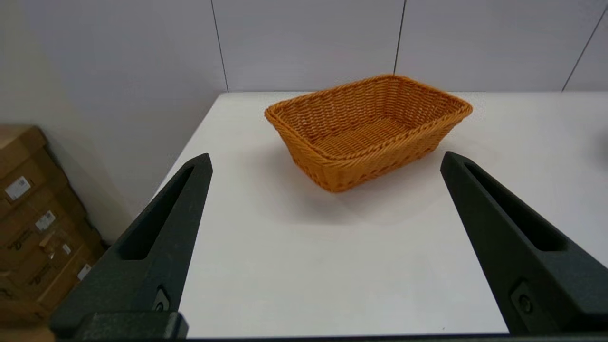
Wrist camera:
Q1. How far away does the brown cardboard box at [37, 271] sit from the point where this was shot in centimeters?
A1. 89.8 cm

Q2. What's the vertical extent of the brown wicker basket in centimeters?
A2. 8.7 cm

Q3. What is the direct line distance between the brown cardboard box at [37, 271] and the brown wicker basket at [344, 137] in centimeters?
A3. 99.4 cm

